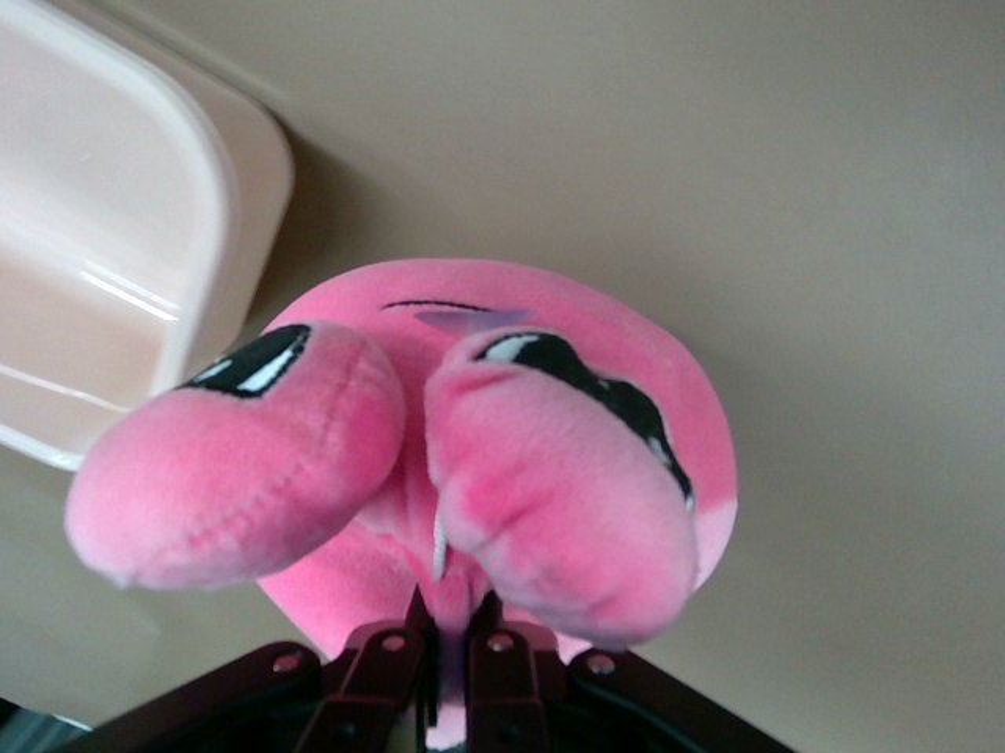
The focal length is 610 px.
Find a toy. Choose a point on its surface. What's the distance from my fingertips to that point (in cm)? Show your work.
Where the fingertips would meet: at (466, 600), depth ≈ 16.4 cm
Toy: at (462, 430), depth ≈ 10.1 cm
Ahead = object depth − fingertip depth = 10.1 − 16.4 = -6.3 cm
Right of the fingertips ≈ 0.4 cm
Down from the fingertips ≈ -5.1 cm
Distance = √(ahead² + right² + down²) = √((-6.3)² + 0.4² + (-5.1)²) = 8.1 cm
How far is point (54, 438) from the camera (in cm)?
34.3
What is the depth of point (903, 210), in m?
0.381
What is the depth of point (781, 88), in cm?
35.9
